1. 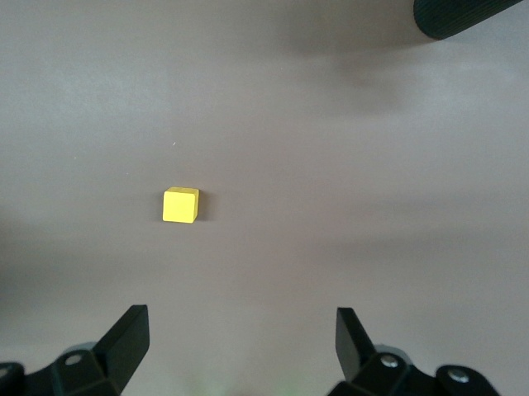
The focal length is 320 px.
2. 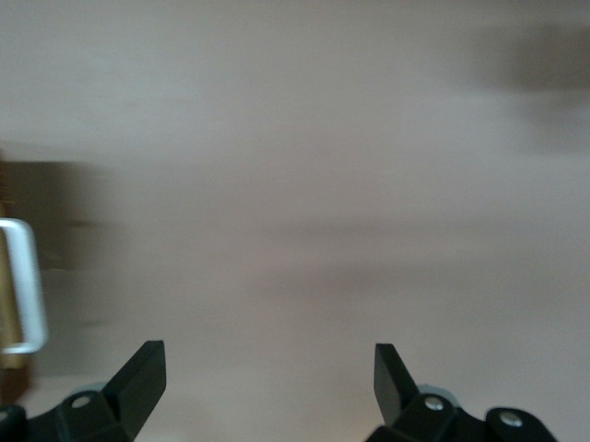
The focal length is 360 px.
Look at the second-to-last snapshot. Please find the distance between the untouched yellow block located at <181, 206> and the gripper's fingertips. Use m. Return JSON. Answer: {"estimate_m": 0.382}
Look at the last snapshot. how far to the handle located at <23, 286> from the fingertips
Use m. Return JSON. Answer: {"estimate_m": 0.429}
